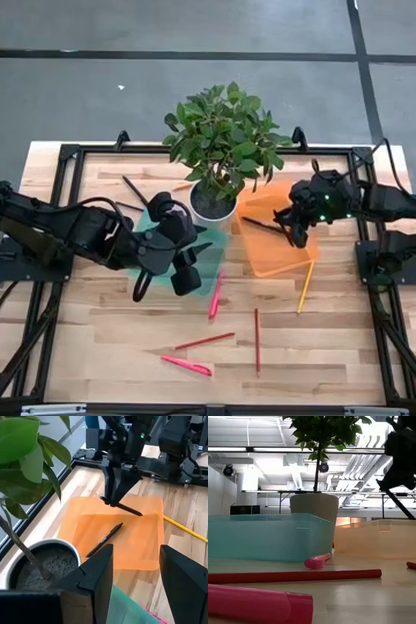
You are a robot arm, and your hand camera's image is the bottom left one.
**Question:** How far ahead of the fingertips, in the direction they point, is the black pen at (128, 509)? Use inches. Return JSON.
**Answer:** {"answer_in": 15.3}

